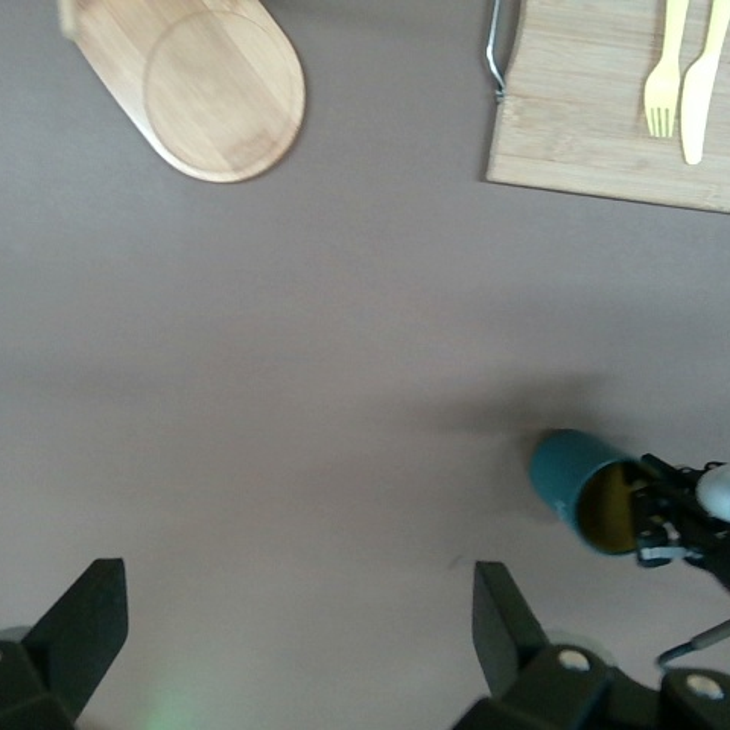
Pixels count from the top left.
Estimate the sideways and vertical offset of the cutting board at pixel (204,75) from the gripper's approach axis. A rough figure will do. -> Left by 4 inches, up by 11 inches.
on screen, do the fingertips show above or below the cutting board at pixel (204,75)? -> Below.
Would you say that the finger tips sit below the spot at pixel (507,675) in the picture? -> No.
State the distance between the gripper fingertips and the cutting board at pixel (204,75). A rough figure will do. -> Approximately 17 inches.
